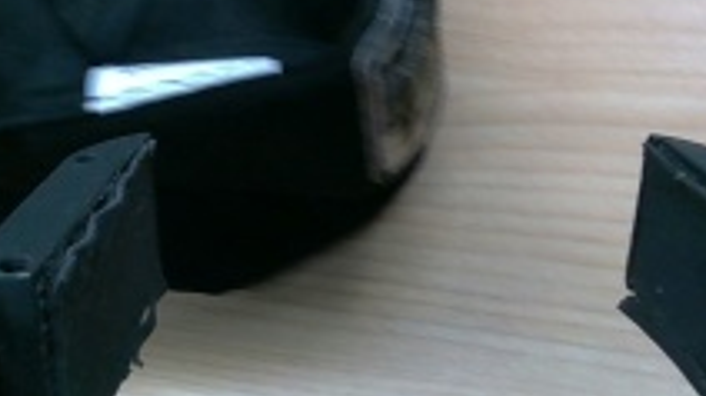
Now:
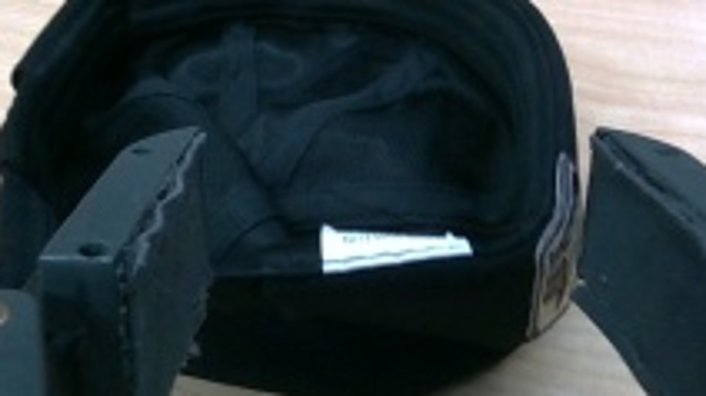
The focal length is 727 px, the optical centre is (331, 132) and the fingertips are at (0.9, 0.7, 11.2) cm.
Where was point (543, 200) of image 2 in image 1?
[369, 7]
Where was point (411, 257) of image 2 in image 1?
[204, 84]
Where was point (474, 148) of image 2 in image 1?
out of view
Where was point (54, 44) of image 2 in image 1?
out of view
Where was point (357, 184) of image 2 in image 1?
[199, 44]
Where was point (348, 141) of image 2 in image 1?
out of view
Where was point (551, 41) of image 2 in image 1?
out of view
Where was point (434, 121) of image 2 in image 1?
out of view
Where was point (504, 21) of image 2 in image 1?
out of view
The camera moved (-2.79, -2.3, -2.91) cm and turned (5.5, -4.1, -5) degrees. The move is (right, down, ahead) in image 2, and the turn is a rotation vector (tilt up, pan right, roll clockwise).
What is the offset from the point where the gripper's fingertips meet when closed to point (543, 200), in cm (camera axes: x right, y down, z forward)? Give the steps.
Same point in image 1: (369, 7)
Lens distortion: small
With the camera's turn undone = (369, 7) rotated by (-5.5, 4.1, 5) degrees = (428, 83)
Disparity in y = 83 − 200 = -117 px
Pixels from centre = 83 − 132 = -49 px
Depth = (focal length × move down − pixels from centre × move ahead) ÷ disparity = (727 × (-2.3) − (-49) × (-2.91)) ÷ (-117) = (-1672.1 − 142.59) ÷ (-117) = -1814.69 ÷ (-117) = 15.5 cm
Right of the camera = (x − centre x) × depth ÷ focal length = (543 − 331) × 15.5 ÷ 727 = 4.5 cm
Down from the camera = (y − centre y) × depth ÷ focal length = (200 − 132) × 15.5 ÷ 727 = 1.4 cm
Offset = (right, down, depth) − fingertips = (4.5, 1.4, 15.5) − (0.9, 0.7, 11.2) = (3.6, 0.7, 4.3) cm
Is that point where the fingertips would close? no
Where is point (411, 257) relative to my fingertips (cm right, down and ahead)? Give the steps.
Same point in image 1: (204, 84)
Lens distortion: small
With the camera's turn undone = (204, 84) rotated by (-5.5, 4.1, 5) degrees = (259, 145)
Disparity in x = 259 − 411 = -152 px
Pixels from centre = 259 − 331 = -72 px
Depth = (focal length × move right − pixels from centre × move ahead) ÷ disparity = (727 × (-2.79) − (-72) × (-2.91)) ÷ (-152) = (-2028.33 − 209.52) ÷ (-152) = -2237.85 ÷ (-152) = 14.7 cm
Right of the camera = (x − centre x) × depth ÷ focal length = (411 − 331) × 14.7 ÷ 727 = 1.6 cm
Down from the camera = (y − centre y) × depth ÷ focal length = (257 − 132) × 14.7 ÷ 727 = 2.5 cm
Offset = (right, down, depth) − fingertips = (1.6, 2.5, 14.7) − (0.9, 0.7, 11.2) = (0.7, 1.8, 3.5) cm
Is that point where the fingertips would close? no
